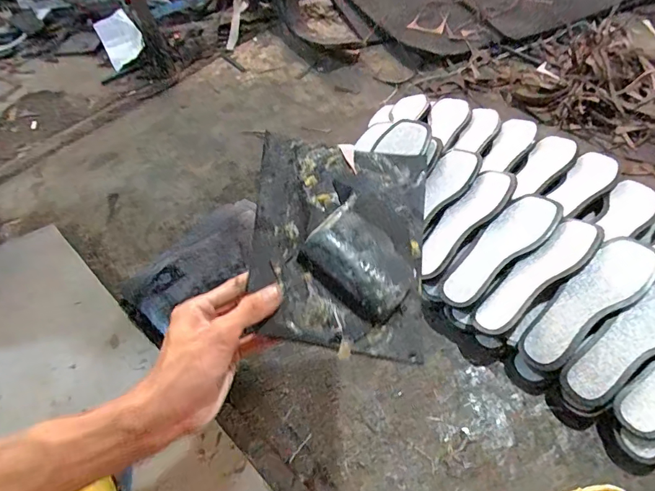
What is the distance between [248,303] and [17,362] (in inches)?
19.87

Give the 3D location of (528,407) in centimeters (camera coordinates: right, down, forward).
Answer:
(28.4, 22.9, 59.9)

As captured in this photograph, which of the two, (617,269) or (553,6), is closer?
(617,269)

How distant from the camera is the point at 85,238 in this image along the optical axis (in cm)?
84.6

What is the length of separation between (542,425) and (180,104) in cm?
104.5

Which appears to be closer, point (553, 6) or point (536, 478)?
point (536, 478)

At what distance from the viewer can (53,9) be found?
4.355 ft

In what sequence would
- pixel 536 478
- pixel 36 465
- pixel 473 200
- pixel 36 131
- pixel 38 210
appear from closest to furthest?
pixel 36 465, pixel 536 478, pixel 473 200, pixel 38 210, pixel 36 131

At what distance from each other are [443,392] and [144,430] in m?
0.44

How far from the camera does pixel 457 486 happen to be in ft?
1.80

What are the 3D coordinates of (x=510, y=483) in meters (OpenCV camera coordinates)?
(0.235, 0.306, 0.544)

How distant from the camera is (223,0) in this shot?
1380 millimetres

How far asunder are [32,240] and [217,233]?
13.52 inches

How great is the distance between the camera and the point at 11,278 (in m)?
0.73

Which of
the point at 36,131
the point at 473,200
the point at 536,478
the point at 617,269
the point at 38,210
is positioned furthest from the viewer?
the point at 36,131

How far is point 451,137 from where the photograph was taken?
32.39 inches

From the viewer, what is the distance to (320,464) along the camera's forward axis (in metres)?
0.58

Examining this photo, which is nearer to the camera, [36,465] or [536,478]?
[36,465]

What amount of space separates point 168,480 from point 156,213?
1.747 ft

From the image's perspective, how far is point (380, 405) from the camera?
61.7 cm

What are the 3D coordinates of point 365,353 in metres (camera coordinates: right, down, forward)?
(0.035, 0.098, 0.389)

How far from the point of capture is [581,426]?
57.6 cm

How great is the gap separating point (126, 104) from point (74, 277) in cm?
56.0
